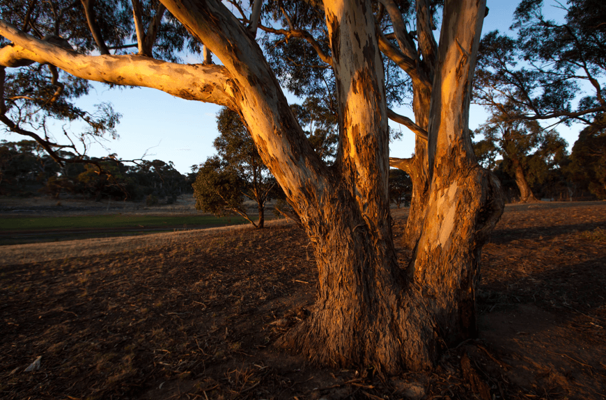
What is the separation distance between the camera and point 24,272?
4594mm

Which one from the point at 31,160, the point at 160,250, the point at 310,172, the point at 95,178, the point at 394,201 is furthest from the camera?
the point at 31,160

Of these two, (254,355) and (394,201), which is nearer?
(254,355)

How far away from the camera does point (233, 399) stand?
5.97ft

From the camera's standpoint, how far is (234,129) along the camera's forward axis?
8.70 meters

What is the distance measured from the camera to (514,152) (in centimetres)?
2234

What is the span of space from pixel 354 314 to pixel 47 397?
2185 millimetres

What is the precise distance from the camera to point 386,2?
206 inches

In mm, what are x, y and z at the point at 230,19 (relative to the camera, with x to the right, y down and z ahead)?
(-573, -1435, 2230)

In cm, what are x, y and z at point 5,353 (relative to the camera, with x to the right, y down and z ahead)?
(-248, 128, 233)

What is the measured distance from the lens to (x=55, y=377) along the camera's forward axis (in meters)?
2.07

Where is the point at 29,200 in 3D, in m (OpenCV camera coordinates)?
(-31.26, 0.08, 32.06)

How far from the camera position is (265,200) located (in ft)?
31.5

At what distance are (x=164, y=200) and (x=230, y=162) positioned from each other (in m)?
43.8

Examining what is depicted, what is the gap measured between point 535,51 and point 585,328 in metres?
13.4

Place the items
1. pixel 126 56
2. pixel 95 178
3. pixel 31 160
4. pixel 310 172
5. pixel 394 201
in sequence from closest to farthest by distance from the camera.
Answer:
pixel 310 172
pixel 126 56
pixel 394 201
pixel 95 178
pixel 31 160

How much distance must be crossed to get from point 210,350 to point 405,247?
14.0ft

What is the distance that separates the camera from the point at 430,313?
7.39 feet

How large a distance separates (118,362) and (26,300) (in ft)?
7.22

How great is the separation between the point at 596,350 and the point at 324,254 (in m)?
2.23

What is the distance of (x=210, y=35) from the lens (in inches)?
85.4

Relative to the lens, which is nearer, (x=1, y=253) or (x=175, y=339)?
(x=175, y=339)

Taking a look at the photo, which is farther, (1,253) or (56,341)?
(1,253)
